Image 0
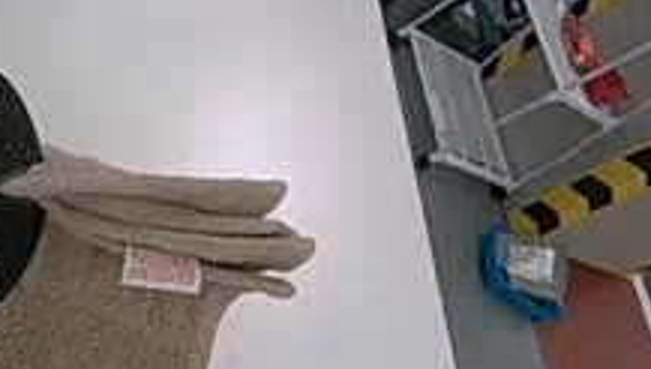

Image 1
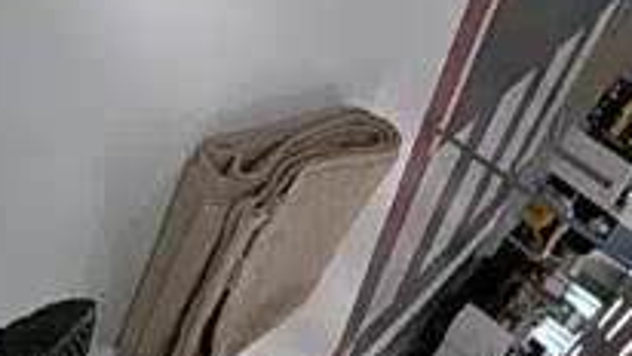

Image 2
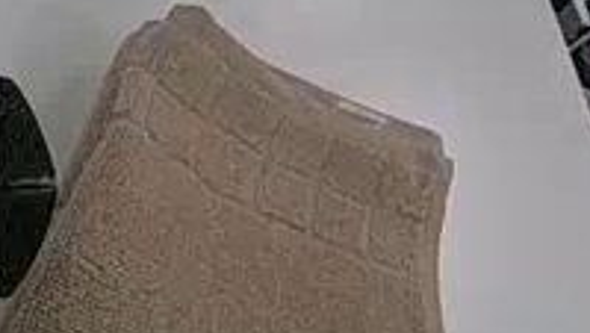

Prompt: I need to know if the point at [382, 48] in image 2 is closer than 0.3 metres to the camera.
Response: No

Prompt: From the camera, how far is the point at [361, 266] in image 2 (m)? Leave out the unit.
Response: 0.31

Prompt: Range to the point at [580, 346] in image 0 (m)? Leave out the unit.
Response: 2.36

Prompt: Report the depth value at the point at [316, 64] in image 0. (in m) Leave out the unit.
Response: 0.53

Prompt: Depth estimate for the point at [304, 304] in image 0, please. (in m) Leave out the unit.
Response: 0.40

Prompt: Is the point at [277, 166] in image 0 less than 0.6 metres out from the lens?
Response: Yes

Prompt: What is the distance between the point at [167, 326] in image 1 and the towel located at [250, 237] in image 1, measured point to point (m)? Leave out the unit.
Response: 0.08

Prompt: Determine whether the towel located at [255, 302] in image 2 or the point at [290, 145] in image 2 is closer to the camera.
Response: towel located at [255, 302] in image 2

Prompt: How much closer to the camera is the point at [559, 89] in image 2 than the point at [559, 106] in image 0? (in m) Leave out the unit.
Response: 1.72

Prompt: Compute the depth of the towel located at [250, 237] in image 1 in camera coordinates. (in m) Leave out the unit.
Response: 0.39

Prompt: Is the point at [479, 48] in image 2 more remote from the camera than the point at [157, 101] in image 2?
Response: Yes

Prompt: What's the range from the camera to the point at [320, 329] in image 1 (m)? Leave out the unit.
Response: 0.86

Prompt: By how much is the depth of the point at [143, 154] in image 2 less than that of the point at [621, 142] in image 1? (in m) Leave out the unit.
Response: 7.63

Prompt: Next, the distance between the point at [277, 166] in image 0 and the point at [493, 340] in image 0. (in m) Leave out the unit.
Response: 1.72

